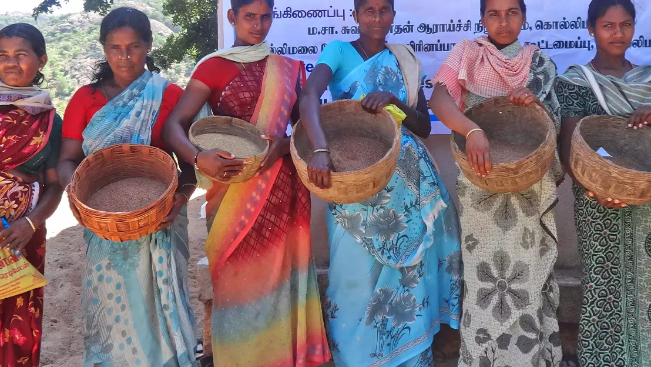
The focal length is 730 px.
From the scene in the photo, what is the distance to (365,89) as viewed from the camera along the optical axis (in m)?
3.17

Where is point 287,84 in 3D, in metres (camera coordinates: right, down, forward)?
(-0.17, -0.43, 3.15)

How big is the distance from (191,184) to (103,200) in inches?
15.6

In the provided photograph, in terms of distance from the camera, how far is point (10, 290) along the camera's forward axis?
283 centimetres

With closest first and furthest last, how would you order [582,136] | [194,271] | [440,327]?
[582,136]
[440,327]
[194,271]

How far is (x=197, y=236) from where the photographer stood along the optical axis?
23.2 ft

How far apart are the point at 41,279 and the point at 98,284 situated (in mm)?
224

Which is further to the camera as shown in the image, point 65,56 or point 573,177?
point 65,56

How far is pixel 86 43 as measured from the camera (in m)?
39.9

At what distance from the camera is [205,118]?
2.82m

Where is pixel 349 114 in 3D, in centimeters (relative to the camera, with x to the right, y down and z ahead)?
(10, -28, 299)

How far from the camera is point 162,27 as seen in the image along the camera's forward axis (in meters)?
44.1

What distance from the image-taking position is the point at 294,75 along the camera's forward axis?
10.5 ft

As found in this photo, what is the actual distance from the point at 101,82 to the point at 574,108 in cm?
199

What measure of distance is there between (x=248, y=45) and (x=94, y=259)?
3.66 feet

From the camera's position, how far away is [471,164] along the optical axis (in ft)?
9.00

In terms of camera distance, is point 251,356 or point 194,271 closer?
point 251,356

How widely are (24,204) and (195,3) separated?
496 inches

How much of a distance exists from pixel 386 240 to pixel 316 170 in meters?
0.71

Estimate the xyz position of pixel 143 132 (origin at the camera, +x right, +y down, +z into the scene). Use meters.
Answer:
(-0.74, -0.21, 2.94)

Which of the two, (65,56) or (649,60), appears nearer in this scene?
(649,60)

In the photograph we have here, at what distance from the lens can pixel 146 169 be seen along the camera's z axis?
9.42 feet

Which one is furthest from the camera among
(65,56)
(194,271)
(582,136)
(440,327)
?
(65,56)
